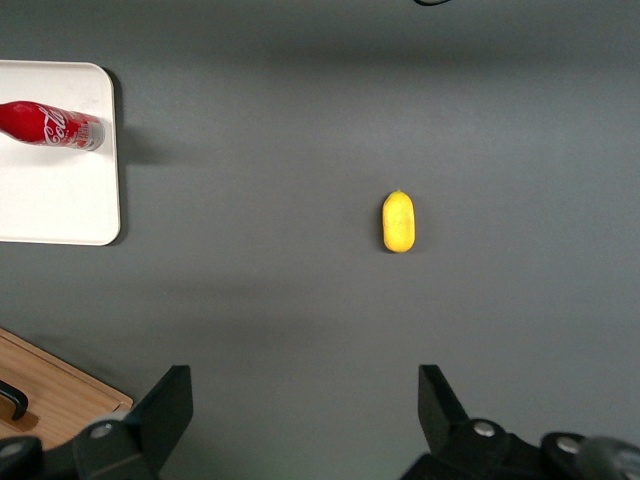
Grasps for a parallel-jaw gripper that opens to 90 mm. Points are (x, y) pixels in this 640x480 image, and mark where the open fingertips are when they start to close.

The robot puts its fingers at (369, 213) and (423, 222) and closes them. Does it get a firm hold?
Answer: Yes

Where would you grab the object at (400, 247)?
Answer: [[374, 221], [418, 220]]

